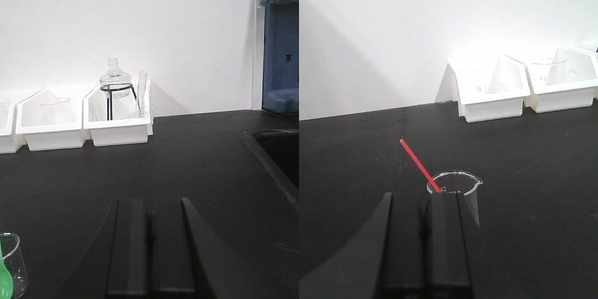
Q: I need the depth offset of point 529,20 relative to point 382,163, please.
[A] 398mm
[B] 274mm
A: B
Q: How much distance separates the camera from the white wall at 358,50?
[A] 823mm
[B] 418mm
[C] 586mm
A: A
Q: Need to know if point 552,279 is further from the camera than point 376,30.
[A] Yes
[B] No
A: B
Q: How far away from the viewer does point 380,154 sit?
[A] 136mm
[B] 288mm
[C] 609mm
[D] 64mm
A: C
